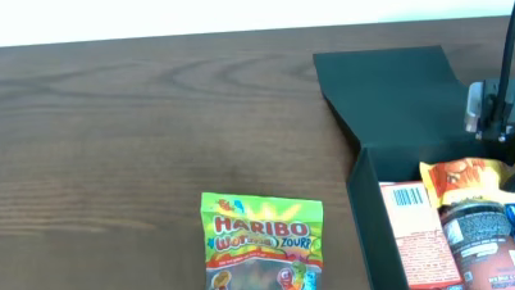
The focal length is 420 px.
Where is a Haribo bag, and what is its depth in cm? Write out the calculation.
Pixel: (267, 289)
Edges: (207, 273), (320, 277)
Size in pixels = √((320 - 207)² + (277 - 273)²) = 113 px
Actual size ≈ 12.2 cm
Distance = focal length · actual size / size in pixels = 420 · 12.2 / 113 = 45.3 cm
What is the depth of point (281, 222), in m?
0.474
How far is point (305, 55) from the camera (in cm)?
63.1
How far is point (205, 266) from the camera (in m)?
0.473
